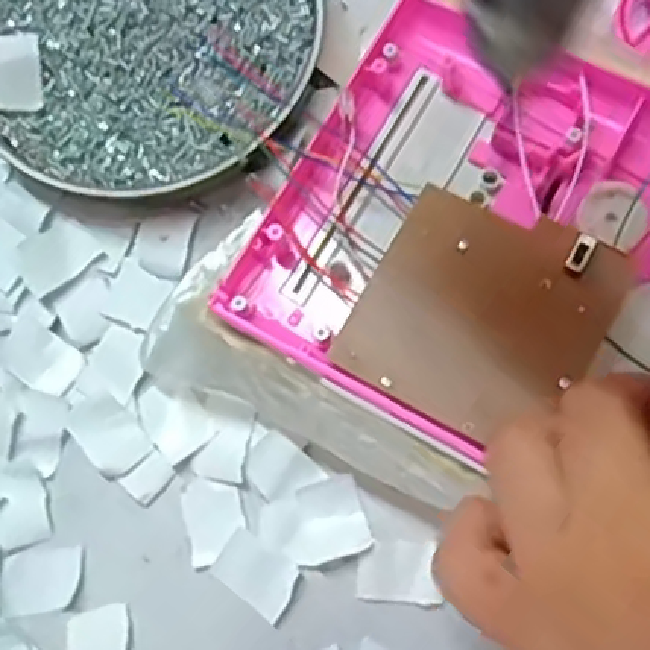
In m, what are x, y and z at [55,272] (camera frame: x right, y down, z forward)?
(-0.098, -0.019, 0.319)

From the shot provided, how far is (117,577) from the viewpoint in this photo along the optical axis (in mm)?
300

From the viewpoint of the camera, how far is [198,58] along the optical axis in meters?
0.329

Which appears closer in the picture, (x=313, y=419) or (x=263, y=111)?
(x=313, y=419)

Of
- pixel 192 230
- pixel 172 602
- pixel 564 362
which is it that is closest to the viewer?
pixel 564 362

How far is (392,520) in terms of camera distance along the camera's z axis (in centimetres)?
29.3

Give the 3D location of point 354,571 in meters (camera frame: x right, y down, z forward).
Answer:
(0.010, 0.083, 0.291)

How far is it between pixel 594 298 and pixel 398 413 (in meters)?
0.071

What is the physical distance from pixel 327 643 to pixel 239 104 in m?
0.195

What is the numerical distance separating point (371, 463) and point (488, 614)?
0.069 m

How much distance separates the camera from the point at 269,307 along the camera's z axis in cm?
28.3

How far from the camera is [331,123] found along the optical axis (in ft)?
0.928

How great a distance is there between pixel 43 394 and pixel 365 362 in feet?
0.404

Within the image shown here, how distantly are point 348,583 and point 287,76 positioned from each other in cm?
18.3

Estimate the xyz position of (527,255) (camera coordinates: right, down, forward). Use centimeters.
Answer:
(6.4, -2.2, 26.8)

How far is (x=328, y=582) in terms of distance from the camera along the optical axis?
0.955 feet

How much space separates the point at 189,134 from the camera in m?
0.327

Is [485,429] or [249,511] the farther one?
[249,511]

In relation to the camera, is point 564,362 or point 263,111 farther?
point 263,111

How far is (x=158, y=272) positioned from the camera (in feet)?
1.053

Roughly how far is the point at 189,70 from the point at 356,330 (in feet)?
0.431

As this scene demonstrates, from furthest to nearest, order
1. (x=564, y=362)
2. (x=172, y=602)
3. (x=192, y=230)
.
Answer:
1. (x=192, y=230)
2. (x=172, y=602)
3. (x=564, y=362)

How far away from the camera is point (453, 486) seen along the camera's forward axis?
0.866 feet
